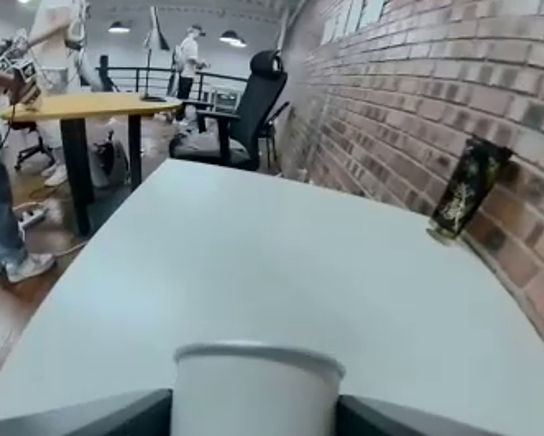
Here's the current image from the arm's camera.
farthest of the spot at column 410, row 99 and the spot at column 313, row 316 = The spot at column 410, row 99.
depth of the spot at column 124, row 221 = 0.255 metres.
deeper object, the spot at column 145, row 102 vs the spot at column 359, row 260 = The spot at column 145, row 102.
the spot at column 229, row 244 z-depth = 0.260 metres.
